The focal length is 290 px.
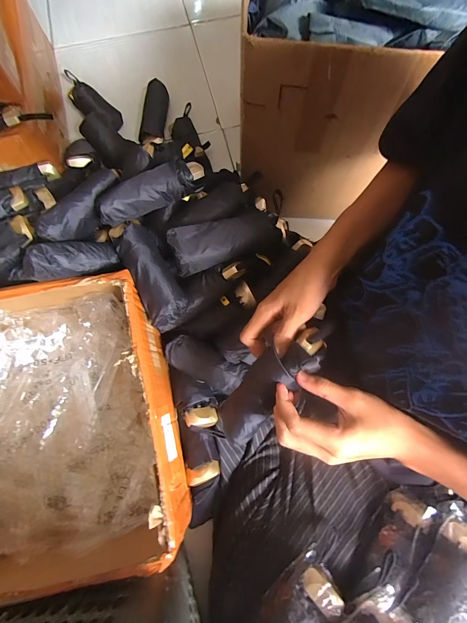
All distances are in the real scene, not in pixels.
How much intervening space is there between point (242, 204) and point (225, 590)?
1.806ft

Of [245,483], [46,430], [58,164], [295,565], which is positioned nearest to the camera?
[295,565]

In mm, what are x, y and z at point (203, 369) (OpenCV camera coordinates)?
(-49, 94, 471)

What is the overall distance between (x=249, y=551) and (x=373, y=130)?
61.6 cm

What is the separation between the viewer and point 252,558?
38.9 cm

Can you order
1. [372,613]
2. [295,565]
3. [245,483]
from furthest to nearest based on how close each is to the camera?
[245,483] → [295,565] → [372,613]

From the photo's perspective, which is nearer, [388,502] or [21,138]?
[388,502]

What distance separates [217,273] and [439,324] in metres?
0.278

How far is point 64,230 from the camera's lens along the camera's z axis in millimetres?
436

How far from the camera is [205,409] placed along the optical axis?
46.2cm

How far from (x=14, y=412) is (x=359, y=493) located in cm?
57.0

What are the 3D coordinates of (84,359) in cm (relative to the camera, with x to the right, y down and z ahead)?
(-28.2, 9.1, 55.1)

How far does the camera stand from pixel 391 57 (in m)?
0.338

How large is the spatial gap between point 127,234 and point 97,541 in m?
0.454

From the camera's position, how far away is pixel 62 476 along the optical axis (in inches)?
19.14

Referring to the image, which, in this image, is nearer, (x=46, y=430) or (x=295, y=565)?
(x=295, y=565)

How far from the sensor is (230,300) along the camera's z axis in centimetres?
46.0

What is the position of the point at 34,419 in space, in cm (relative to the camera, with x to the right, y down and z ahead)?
(-34.2, 18.6, 50.0)

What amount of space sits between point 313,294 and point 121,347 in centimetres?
40.5

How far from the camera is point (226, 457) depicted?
0.462 metres

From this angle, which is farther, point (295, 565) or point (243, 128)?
point (243, 128)

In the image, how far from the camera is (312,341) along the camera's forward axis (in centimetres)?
28.8

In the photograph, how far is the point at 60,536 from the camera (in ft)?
1.527
